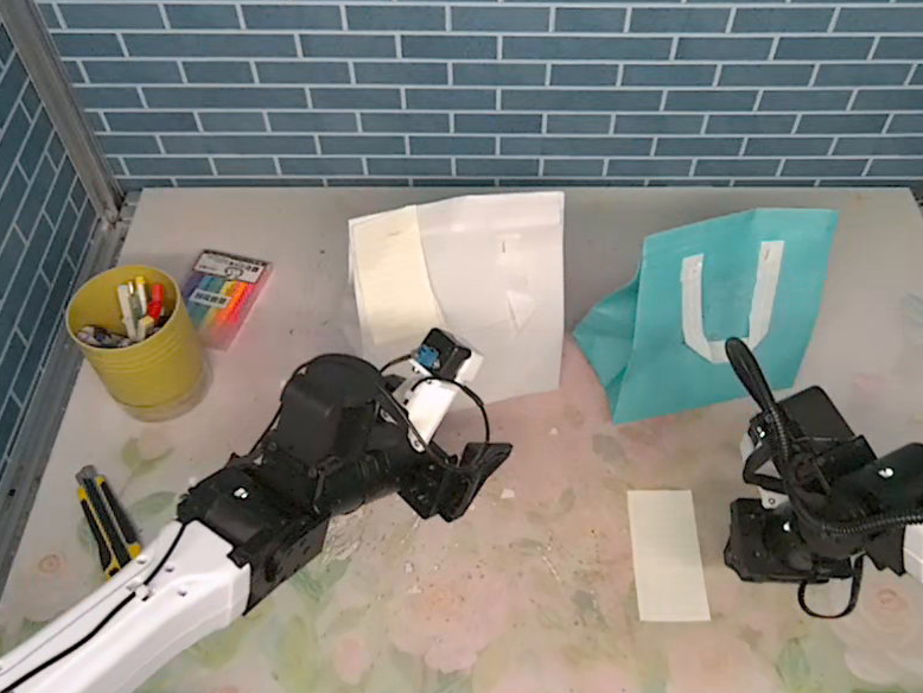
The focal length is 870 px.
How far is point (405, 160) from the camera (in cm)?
122.2
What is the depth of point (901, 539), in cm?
57.8
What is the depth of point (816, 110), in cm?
116.1
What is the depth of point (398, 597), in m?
0.878
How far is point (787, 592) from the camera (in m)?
0.883
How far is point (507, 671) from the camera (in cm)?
83.5
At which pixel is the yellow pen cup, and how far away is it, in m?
(132, 323), 0.951 m
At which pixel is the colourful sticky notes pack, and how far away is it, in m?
(222, 291), 1.111 m
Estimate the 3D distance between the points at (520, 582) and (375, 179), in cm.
62.5
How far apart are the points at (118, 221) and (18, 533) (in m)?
0.466
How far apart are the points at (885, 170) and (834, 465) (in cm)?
71.7
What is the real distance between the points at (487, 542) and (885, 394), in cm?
50.9
